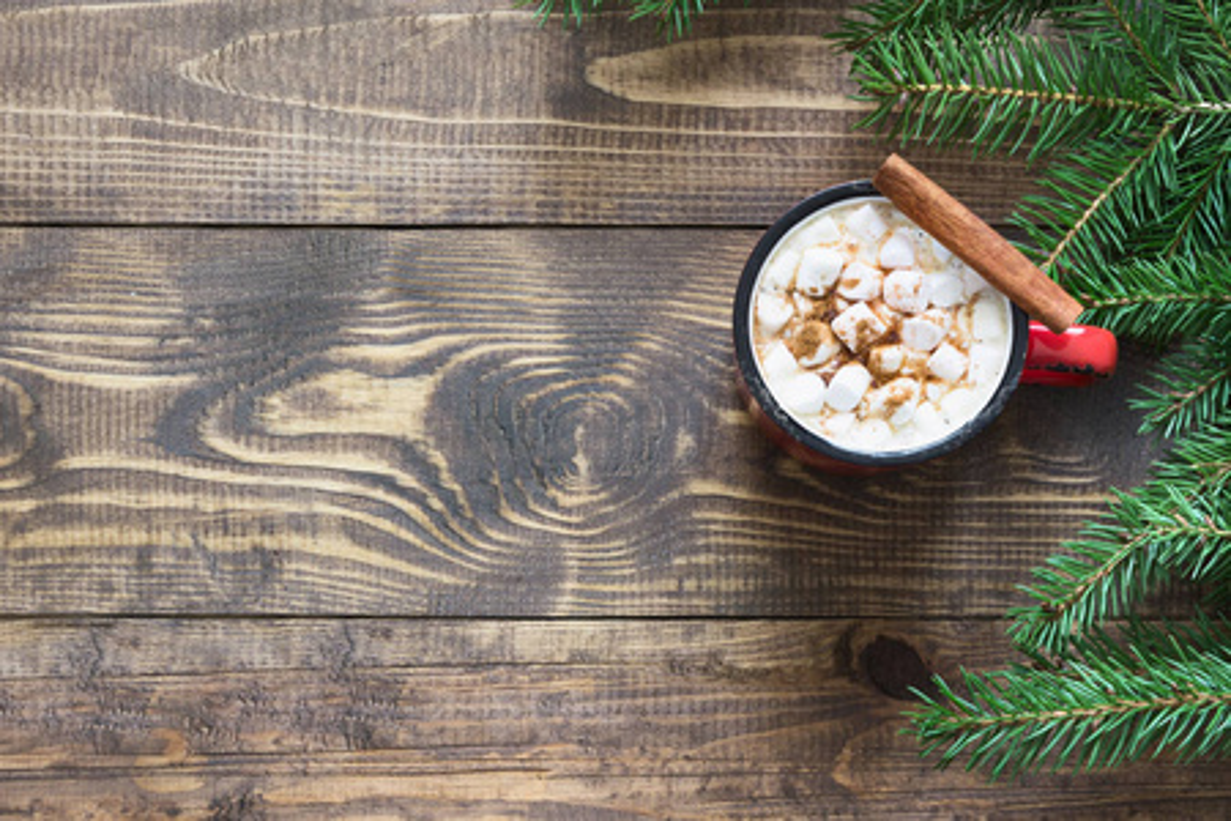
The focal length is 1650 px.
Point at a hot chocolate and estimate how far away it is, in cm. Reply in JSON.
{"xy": [876, 329], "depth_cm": 48.5}
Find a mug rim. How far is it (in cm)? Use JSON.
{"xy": [789, 417], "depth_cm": 48.4}
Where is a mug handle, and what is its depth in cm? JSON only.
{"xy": [1068, 357], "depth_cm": 49.4}
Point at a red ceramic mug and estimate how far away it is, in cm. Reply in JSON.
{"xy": [1021, 362], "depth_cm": 48.2}
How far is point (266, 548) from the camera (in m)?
0.542
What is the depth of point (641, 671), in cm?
54.4
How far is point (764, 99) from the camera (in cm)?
54.6
